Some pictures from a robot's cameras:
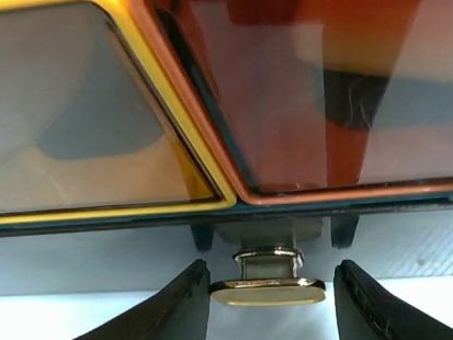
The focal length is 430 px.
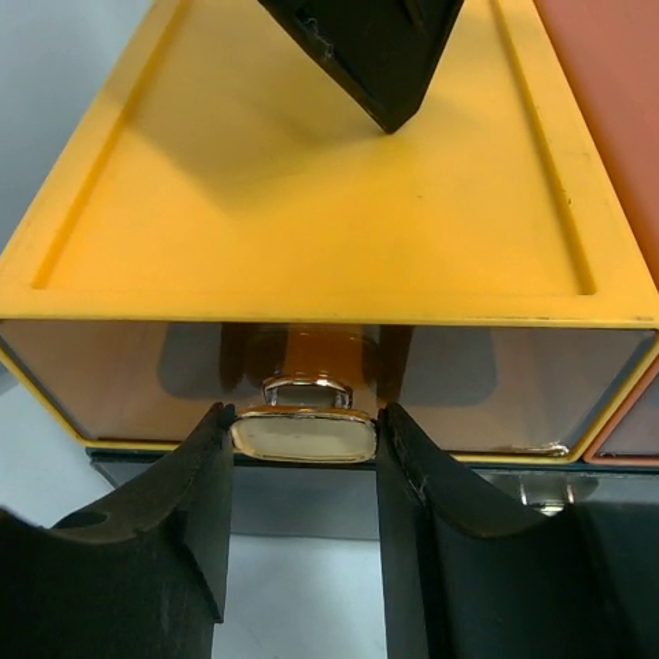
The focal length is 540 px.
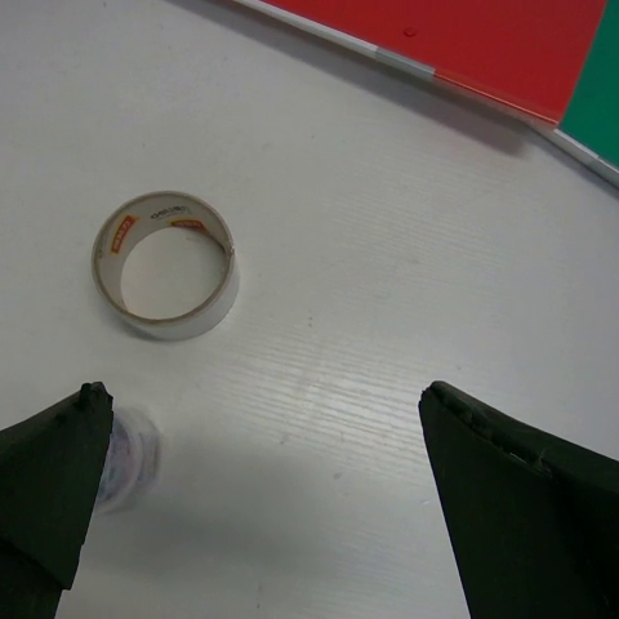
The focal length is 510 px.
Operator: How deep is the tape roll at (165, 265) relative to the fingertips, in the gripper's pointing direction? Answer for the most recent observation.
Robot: Roughly 6.6 inches ahead of the tips.
